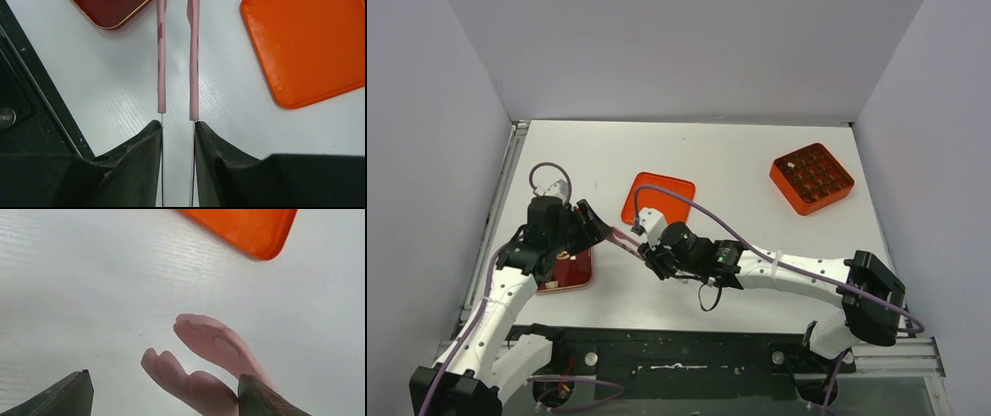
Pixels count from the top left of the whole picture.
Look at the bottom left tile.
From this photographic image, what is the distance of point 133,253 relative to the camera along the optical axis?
292 millimetres

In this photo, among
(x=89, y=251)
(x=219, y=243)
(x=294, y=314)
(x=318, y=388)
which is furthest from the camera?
(x=318, y=388)

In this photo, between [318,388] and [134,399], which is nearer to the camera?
[134,399]

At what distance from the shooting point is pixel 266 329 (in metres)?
0.379

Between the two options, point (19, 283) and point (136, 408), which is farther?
point (136, 408)

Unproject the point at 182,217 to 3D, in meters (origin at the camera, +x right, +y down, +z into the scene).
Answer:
(0.000, -0.074, 0.313)

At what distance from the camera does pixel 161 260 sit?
306 millimetres

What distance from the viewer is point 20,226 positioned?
9.71 inches

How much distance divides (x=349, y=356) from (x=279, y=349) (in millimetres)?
125

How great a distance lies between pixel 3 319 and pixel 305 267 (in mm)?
289

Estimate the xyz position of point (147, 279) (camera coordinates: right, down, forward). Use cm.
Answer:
(-2.7, -2.5, 30.1)

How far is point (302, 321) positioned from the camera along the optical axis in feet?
1.339

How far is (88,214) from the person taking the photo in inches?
10.66

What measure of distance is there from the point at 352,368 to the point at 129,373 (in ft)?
0.984

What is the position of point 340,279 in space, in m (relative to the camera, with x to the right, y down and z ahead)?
(0.174, -0.036, 0.436)

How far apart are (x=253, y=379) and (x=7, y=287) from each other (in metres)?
0.180

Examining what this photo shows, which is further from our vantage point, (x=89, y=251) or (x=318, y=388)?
(x=318, y=388)

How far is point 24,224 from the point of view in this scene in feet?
0.813

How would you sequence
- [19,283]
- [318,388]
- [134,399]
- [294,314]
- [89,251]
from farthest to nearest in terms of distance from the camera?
[318,388] → [294,314] → [134,399] → [89,251] → [19,283]

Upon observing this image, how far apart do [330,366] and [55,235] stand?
1.088 feet

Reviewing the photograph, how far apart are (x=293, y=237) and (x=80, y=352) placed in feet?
0.768

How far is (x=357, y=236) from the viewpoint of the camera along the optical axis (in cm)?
44.4

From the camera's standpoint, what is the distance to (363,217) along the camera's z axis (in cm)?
44.7
